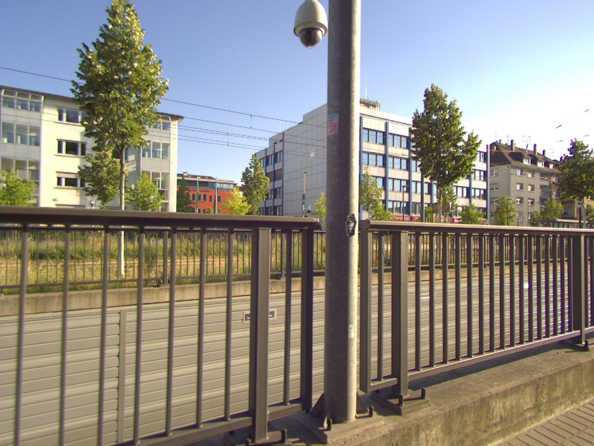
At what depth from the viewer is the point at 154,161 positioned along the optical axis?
37.4m

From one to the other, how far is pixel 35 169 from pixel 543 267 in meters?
40.4

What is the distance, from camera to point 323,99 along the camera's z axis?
1958 mm

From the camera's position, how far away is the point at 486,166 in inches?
3053

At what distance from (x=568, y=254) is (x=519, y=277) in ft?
2.83

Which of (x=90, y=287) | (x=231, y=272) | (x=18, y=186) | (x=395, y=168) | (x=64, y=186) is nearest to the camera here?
(x=90, y=287)

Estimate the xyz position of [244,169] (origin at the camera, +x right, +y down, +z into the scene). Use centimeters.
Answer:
(-357, -343, 2448)

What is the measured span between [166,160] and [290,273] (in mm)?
33256

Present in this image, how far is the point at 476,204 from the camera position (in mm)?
68881

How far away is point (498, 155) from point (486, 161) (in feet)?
32.3

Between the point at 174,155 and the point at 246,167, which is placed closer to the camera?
the point at 246,167

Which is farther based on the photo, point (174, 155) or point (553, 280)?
point (174, 155)

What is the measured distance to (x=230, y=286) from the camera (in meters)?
7.10

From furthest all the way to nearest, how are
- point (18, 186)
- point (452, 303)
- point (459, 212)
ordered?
point (459, 212) → point (18, 186) → point (452, 303)

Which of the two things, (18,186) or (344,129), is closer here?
(344,129)

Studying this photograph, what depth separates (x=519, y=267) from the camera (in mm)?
2874

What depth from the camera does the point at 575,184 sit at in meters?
17.6

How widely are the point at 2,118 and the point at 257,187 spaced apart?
24.8 m

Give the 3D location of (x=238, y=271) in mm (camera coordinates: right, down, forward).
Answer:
(-1197, 955, 7434)

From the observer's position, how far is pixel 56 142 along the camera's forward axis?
3838 centimetres

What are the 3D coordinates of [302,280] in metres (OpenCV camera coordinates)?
(0.12, 1.21, 8.01)

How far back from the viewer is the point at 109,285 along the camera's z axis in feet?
21.9

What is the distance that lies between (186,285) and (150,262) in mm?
4511
